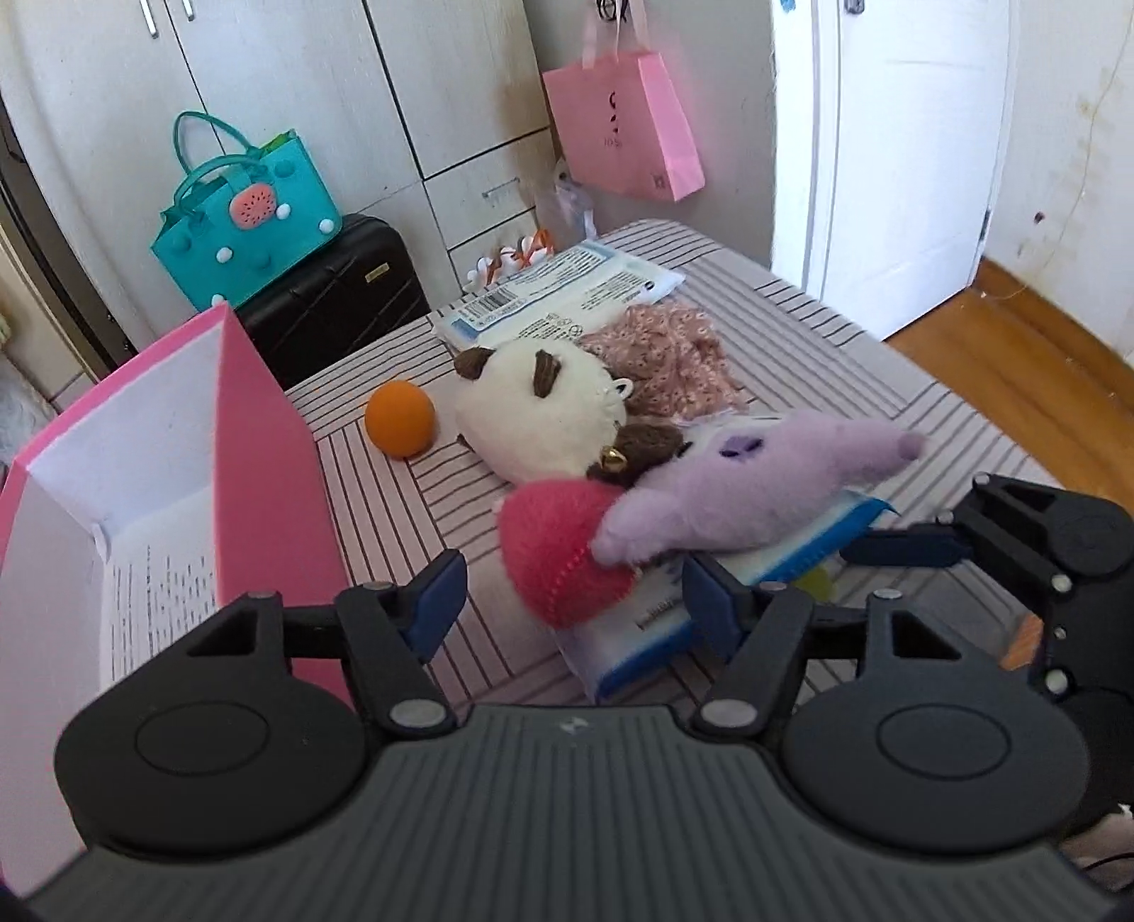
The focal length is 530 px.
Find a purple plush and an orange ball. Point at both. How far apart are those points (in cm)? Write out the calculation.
Purple plush: at (758, 484), depth ≈ 15.4 cm
Orange ball: at (399, 411), depth ≈ 27.4 cm
Difference in the image plane ≈ 15.1 cm
Depth difference = 27.4 - 15.4 = 12.0 cm
Straight-line distance = √(difference in the image plane² + depth difference²) = √(15.1² + 12.0²) = 19.3 cm
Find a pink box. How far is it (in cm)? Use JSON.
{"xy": [175, 494], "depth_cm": 28.5}
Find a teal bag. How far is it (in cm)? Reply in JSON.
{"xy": [238, 228], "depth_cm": 67.5}
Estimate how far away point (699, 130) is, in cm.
75.5
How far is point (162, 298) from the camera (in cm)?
77.6
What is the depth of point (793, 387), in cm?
28.1
